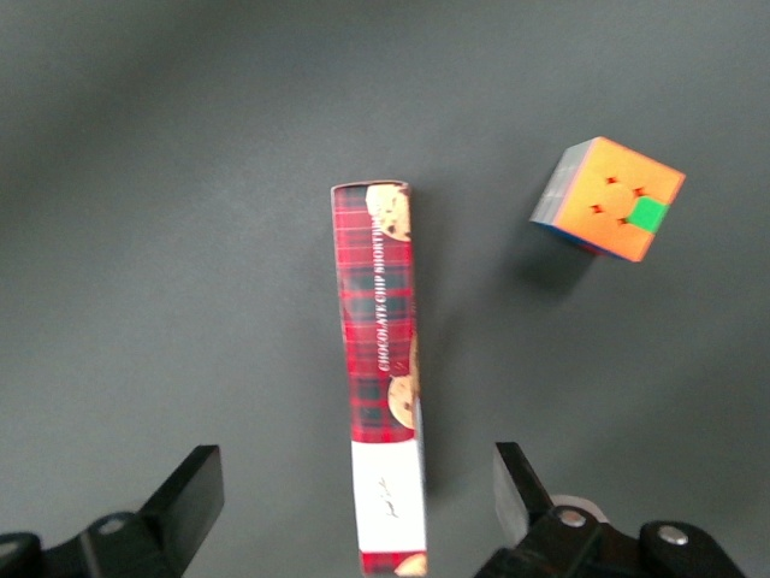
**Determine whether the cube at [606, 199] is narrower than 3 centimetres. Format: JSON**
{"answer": false}

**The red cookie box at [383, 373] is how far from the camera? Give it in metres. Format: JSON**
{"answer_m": 0.256}

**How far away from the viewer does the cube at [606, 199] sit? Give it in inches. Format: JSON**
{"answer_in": 10.6}

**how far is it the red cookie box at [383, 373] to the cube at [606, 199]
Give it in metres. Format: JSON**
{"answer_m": 0.164}

